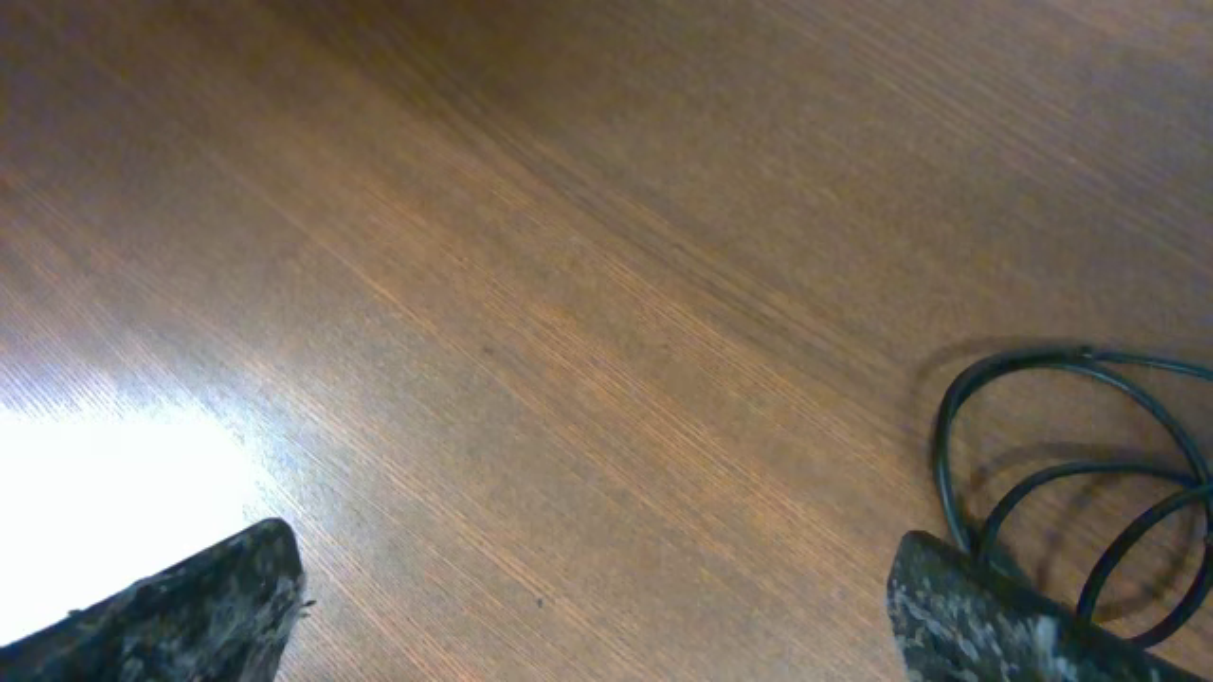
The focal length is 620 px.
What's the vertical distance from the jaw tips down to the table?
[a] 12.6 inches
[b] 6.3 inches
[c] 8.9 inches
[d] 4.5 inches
c
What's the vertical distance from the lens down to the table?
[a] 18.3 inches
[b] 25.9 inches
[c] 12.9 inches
c
